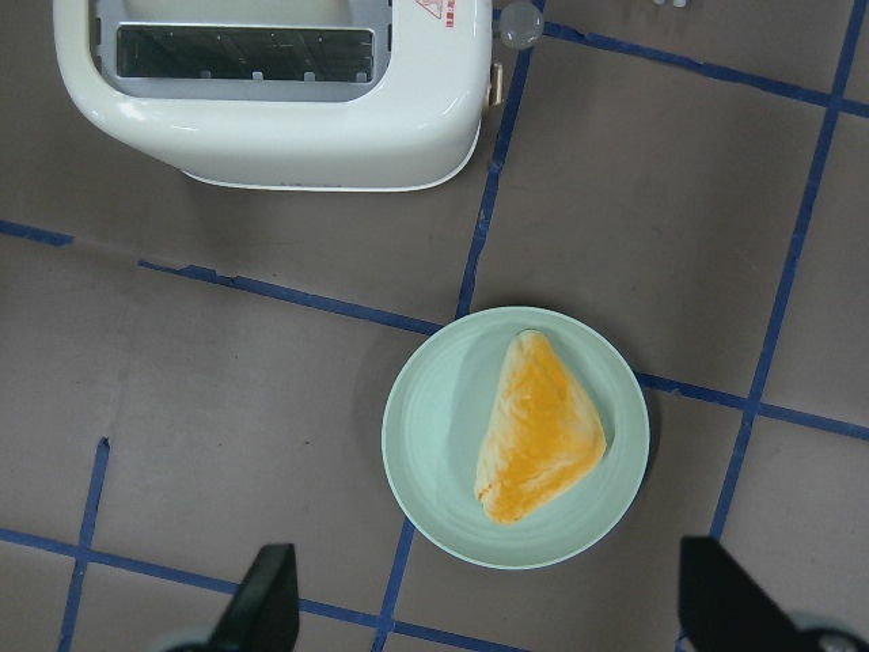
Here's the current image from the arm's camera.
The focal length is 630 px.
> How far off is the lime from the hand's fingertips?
The camera can't see the lime from here.
